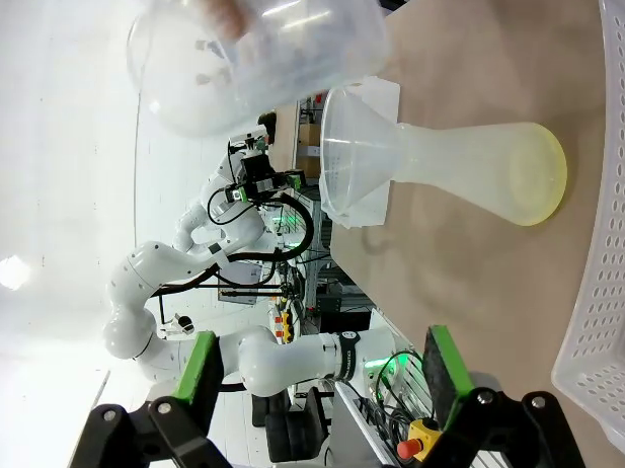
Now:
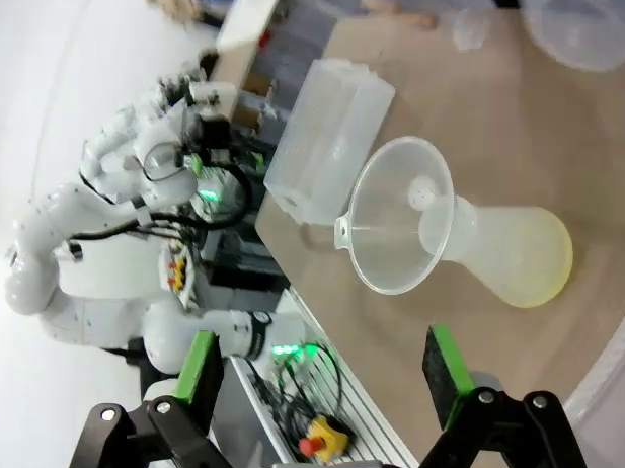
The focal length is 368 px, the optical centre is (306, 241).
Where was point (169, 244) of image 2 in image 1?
[275, 303]
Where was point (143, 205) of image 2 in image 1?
[219, 249]
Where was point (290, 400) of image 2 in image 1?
[390, 412]
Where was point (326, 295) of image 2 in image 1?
[391, 290]
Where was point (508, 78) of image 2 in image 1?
[471, 29]
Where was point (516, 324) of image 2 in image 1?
[540, 245]
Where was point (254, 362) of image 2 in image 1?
[352, 382]
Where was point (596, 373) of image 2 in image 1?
[600, 242]
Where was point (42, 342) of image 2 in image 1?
hidden
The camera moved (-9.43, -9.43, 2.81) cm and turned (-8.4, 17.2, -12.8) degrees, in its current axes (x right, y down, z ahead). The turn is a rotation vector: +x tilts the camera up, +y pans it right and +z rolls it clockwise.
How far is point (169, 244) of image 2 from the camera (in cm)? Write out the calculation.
In image 1: (275, 303)
Lens distortion: too large to triangulate
Estimated depth ≈ 254.2 cm
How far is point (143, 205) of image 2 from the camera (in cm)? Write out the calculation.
In image 1: (219, 249)
Lens distortion: too large to triangulate
Estimated depth ≈ 73.9 cm
